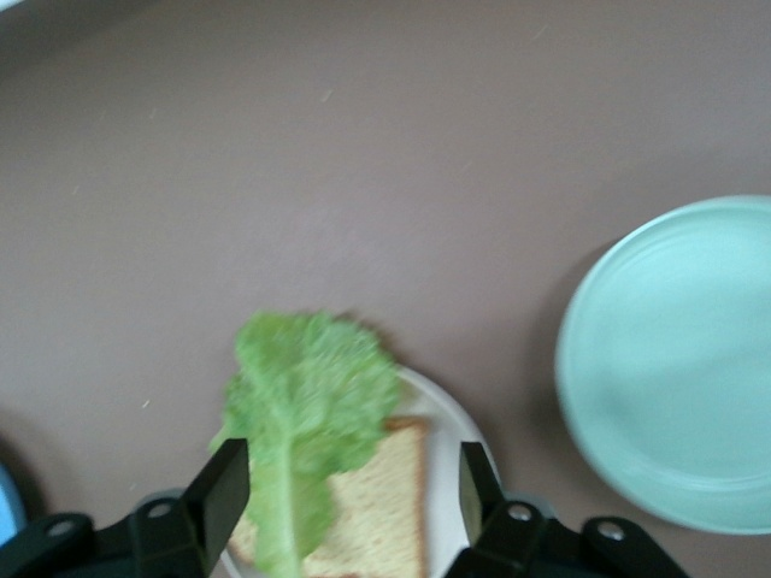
Along its own axes, the gripper should go toward the bread slice by 0.004 m to the right and 0.122 m down.
The side of the gripper that the lettuce leaf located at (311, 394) is on is the left.
Depth-wise, along the approach, the lettuce leaf lies in front of the fingers by 0.131 m.
Depth-wise, along the approach, the bread slice lies in front of the fingers by 0.133 m.
